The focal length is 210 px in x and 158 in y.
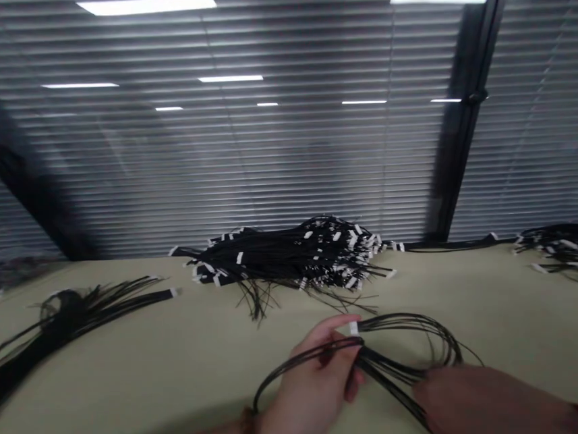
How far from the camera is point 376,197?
1.895 ft

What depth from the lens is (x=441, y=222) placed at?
54.9cm

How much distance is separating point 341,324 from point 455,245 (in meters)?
0.512

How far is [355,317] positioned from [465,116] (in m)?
0.584

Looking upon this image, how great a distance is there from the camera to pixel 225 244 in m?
0.548

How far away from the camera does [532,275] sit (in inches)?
13.83

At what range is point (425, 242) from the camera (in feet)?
1.865

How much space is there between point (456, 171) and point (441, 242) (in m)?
0.261

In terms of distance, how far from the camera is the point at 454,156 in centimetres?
47.5

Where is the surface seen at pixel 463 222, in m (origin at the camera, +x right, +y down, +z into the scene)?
(0.508, 0.021, 0.549)

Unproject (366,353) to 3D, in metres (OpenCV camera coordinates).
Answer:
(0.083, 0.197, 0.209)

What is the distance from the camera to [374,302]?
345 millimetres

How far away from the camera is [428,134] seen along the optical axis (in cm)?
59.0

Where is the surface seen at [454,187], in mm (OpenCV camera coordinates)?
(422, -102, 490)

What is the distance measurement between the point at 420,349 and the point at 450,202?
471 millimetres

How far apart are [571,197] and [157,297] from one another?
1076 millimetres

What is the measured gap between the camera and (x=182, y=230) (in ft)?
2.176

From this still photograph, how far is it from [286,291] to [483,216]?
0.617m
